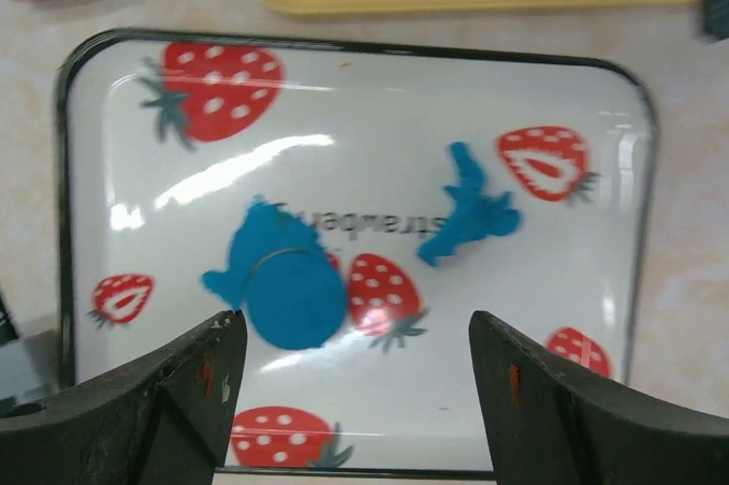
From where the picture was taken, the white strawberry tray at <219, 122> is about 11.1 in away.
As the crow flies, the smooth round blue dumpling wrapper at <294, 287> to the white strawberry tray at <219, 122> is 4.3 in.
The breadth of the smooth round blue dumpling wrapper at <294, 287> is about 2.5 in.
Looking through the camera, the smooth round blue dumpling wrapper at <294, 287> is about 11.5 in away.
